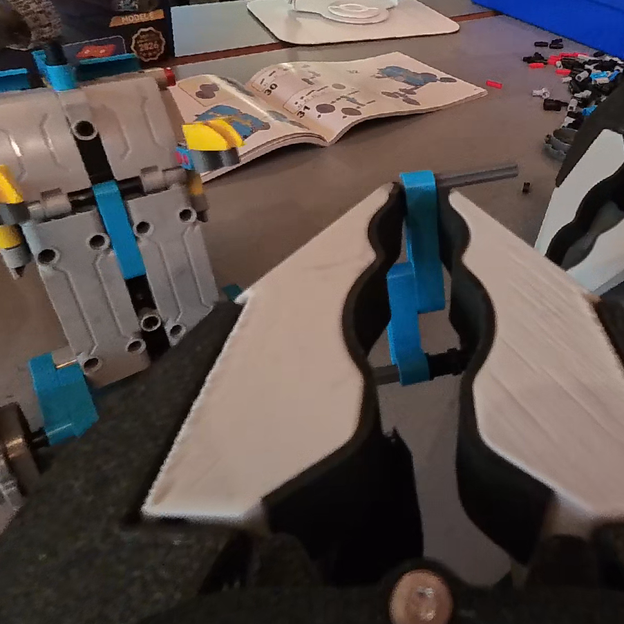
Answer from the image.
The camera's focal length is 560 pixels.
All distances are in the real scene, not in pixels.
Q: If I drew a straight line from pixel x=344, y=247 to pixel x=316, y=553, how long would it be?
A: 52 mm.
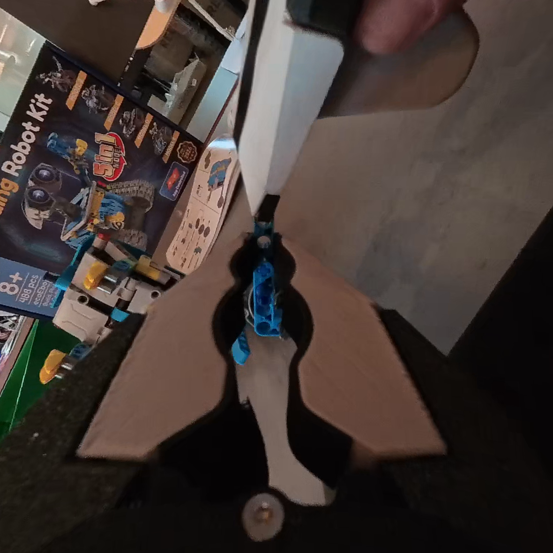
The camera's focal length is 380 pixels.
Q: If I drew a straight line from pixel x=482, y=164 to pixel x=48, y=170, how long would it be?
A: 485 mm.
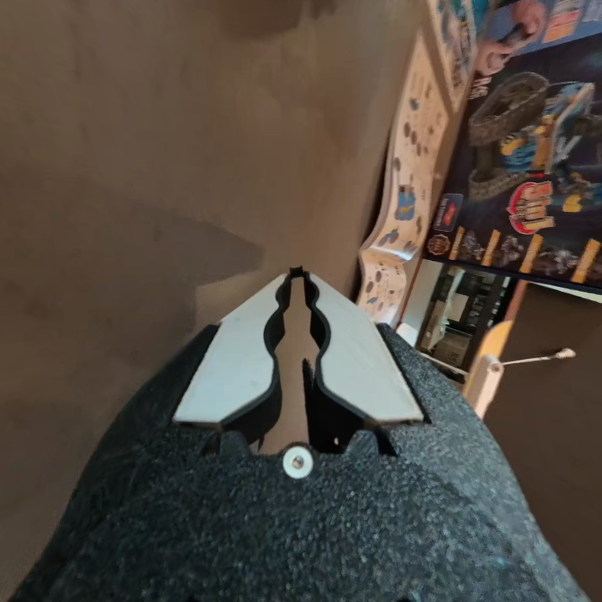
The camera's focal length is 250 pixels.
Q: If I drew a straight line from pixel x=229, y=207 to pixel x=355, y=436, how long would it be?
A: 116 mm.
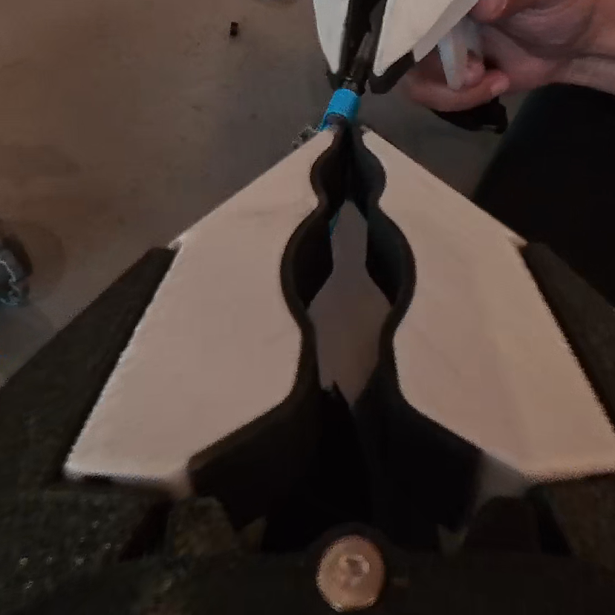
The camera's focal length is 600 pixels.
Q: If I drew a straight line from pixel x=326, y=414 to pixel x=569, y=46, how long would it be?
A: 204 mm.
